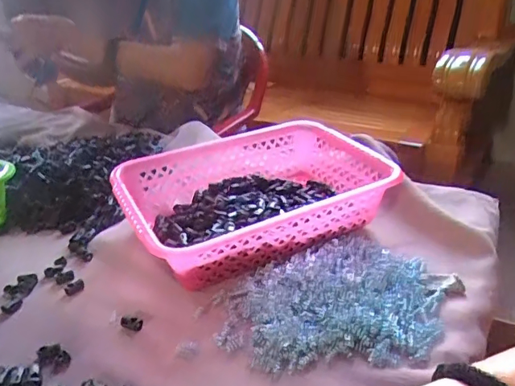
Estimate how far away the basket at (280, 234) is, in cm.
58.9
